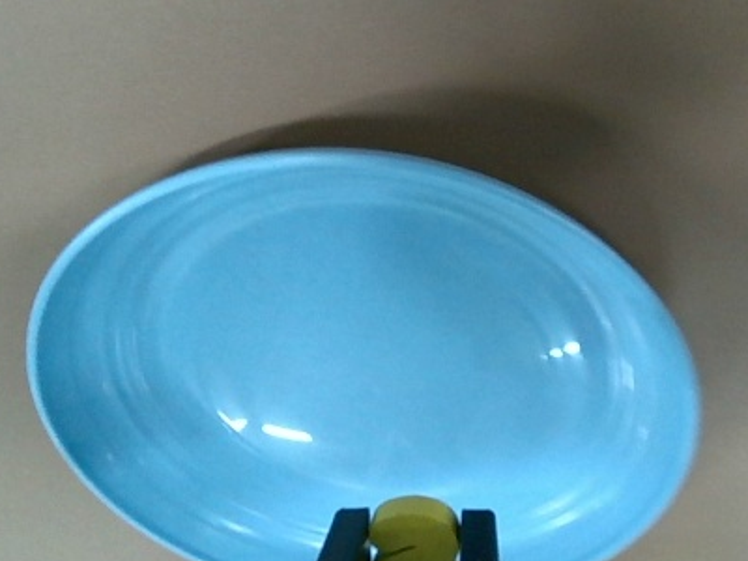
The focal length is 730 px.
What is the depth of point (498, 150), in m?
0.187
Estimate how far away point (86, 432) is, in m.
0.231
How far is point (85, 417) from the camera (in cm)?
22.8
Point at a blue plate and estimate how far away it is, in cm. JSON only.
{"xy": [288, 337], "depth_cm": 22.1}
